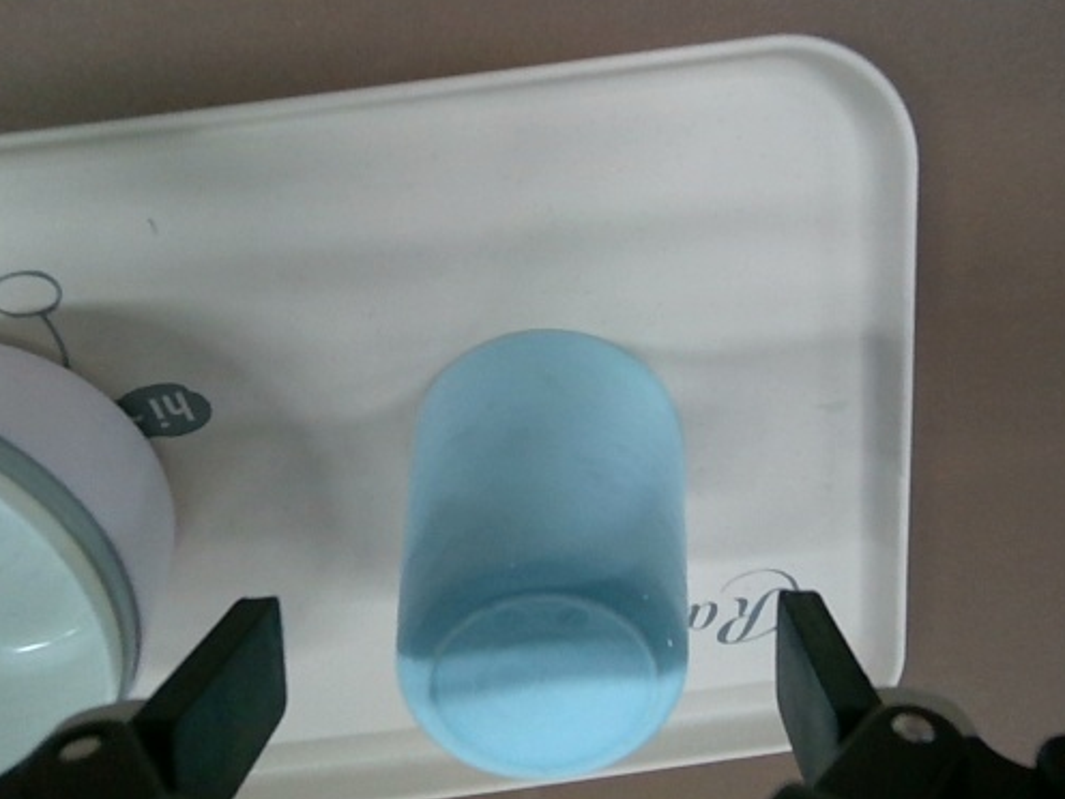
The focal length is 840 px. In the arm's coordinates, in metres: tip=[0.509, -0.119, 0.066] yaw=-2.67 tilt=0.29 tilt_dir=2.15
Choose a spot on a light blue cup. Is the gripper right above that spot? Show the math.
Light blue cup: at (544, 638)
Going straight down, the gripper lands at: (534, 609)
Offset right in the image ~ 0.003 m
Offset up in the image ~ 0.010 m (measured parallel to the ground, though from here the point appears below the landing spot)
Image right, in the arm's axes = (cos(yaw), sin(yaw)) = (cos(-2.67), sin(-2.67)) = (-0.891, -0.454)
Image up, in the arm's axes = (-sin(yaw), cos(yaw)) = (0.454, -0.891)
Move = offset right * image right + offset up * image up = 0.003 * (-0.891, -0.454) + 0.010 * (0.454, -0.891) = (0.002, -0.010) m
Target = tip + move = (0.509, -0.119) + (0.002, -0.010) = (0.511, -0.129) m
Distance to move = sqrt(0.002**2 + (-0.010)**2) = 0.010 m
Lined up (within 0.02 m)? 0.010 < 0.02, so yes
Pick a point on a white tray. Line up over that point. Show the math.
White tray: at (701, 209)
Going straight down, the gripper lands at: (534, 609)
Offset right in the image ~ 0.043 m
Offset up in the image ~ 0.060 m
Image right, in the arm's axes = (cos(yaw), sin(yaw)) = (cos(-2.67), sin(-2.67)) = (-0.891, -0.454)
Image up, in the arm's axes = (-sin(yaw), cos(yaw)) = (0.454, -0.891)
Move = offset right * image right + offset up * image up = 0.043 * (-0.891, -0.454) + 0.060 * (0.454, -0.891) = (-0.011, -0.073) m
Target = tip + move = (0.509, -0.119) + (-0.011, -0.073) = (0.498, -0.192) m
Distance to move = sqrt((-0.011)**2 + (-0.073)**2) = 0.074 m
Lined up before moving (within 0.02 m)? 0.074 >= 0.02, so no
